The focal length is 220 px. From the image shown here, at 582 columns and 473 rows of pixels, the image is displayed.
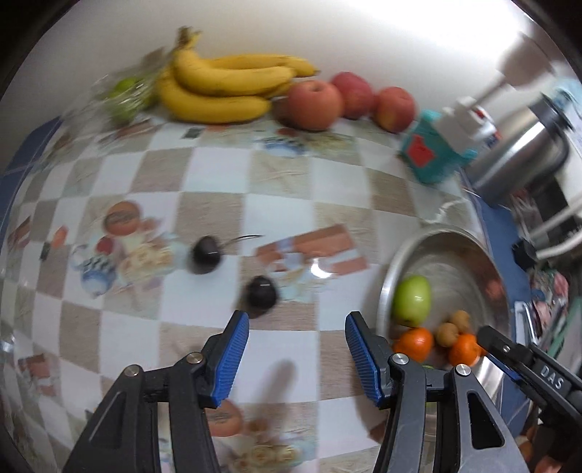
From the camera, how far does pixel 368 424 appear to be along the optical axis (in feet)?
0.509

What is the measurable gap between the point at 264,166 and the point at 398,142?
227 millimetres

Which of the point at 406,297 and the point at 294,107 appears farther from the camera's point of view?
the point at 294,107

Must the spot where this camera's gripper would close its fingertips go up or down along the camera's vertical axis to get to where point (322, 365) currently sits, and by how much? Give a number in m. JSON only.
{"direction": "down", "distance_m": 0.057}

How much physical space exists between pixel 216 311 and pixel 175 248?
0.221 feet

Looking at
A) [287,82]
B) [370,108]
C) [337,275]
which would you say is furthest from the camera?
[370,108]

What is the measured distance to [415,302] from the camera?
0.546 ft

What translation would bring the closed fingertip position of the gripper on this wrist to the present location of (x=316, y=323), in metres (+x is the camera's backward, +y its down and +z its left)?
(-0.051, 0.022, -0.019)

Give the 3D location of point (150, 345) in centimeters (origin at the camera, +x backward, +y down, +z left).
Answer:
(-14.7, 7.5, 12.0)

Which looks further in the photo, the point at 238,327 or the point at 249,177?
the point at 249,177

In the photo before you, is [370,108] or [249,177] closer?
[249,177]

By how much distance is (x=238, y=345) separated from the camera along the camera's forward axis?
0.320ft

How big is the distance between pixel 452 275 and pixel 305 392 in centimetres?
21.6

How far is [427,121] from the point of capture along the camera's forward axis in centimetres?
21.1

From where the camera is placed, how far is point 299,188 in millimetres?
221

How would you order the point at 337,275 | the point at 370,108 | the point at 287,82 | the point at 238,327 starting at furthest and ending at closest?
the point at 370,108, the point at 287,82, the point at 337,275, the point at 238,327

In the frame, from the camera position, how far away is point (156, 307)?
0.524 feet

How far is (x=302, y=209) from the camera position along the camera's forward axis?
0.701 feet

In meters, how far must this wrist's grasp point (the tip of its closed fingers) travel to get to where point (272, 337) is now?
0.054

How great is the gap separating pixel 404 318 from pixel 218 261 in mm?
161

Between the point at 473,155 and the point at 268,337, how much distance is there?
335mm

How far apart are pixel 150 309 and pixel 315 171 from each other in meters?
0.214

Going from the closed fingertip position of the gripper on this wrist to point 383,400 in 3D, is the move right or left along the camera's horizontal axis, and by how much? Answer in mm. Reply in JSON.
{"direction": "right", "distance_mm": 31}

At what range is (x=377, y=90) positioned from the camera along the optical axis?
30.2 centimetres

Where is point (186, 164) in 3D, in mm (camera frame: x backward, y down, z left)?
(-206, -99, 116)

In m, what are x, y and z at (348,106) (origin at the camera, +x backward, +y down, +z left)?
(-0.261, -0.215, -0.077)

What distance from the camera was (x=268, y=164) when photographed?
0.224 m
